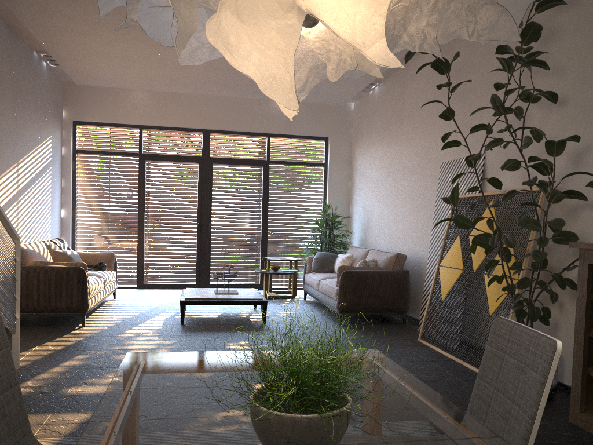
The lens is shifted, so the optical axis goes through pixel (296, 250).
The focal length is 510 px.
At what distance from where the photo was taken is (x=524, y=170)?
4528mm

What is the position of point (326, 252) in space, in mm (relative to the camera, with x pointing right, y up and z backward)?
(510, -27, -8774)

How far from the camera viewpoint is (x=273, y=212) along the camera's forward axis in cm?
968

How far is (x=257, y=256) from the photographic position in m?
9.66

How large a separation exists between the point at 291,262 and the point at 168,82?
3708 mm

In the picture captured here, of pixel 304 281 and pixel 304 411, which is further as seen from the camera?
pixel 304 281

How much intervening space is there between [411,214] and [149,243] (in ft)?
15.9

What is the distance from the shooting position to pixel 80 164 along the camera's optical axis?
8991 mm

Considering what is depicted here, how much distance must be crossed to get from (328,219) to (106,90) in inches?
174

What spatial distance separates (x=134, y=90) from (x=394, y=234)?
516 cm

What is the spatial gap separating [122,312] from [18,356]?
283 centimetres

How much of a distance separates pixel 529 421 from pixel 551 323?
3.05 meters

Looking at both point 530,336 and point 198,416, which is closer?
point 198,416

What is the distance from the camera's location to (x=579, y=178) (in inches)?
153

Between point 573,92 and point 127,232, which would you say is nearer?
point 573,92

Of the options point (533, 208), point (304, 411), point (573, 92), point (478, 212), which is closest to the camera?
point (304, 411)

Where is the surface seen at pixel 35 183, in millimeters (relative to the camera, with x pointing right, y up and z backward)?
(-3755, 960, -7380)

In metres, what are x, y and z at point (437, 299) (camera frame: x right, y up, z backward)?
(1.50, -0.52, -5.45)

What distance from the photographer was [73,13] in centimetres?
550

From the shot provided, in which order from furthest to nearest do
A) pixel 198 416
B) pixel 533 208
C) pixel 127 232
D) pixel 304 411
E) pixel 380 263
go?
1. pixel 127 232
2. pixel 380 263
3. pixel 533 208
4. pixel 198 416
5. pixel 304 411

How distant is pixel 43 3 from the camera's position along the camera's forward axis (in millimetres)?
5271

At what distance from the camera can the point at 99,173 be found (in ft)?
29.7

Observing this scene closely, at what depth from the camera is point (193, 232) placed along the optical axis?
9414 millimetres
